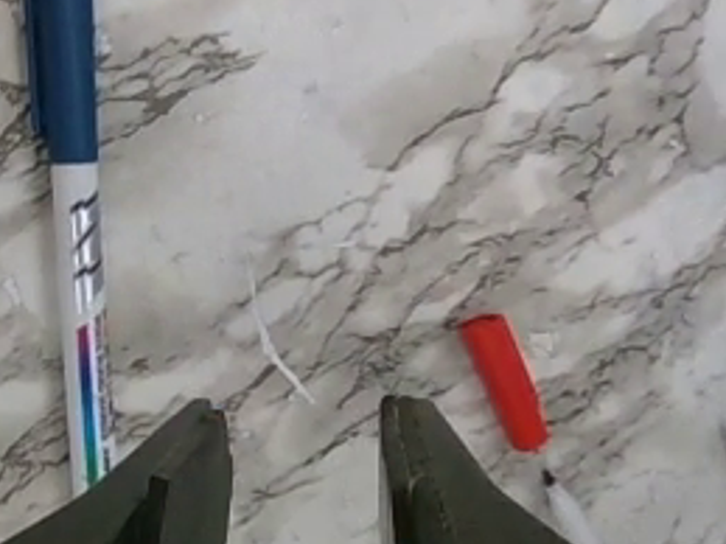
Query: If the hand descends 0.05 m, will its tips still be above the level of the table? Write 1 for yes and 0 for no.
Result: 1
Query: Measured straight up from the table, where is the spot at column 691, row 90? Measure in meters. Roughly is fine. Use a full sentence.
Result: The spot at column 691, row 90 is 0.00 m above the table.
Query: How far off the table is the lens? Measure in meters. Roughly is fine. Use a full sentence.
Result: The camera is 0.25 m above the table.
